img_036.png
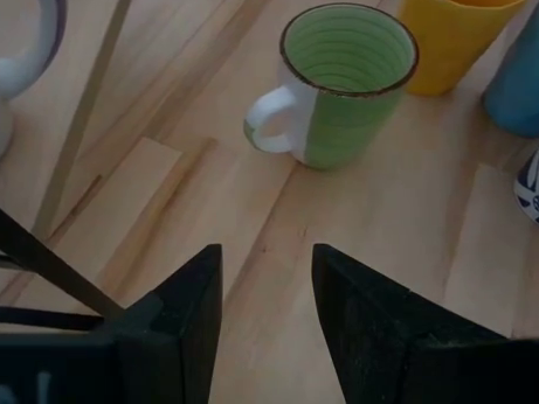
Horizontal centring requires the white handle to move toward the right.
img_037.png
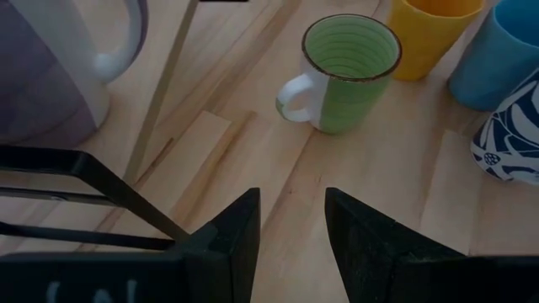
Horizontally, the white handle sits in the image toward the left.
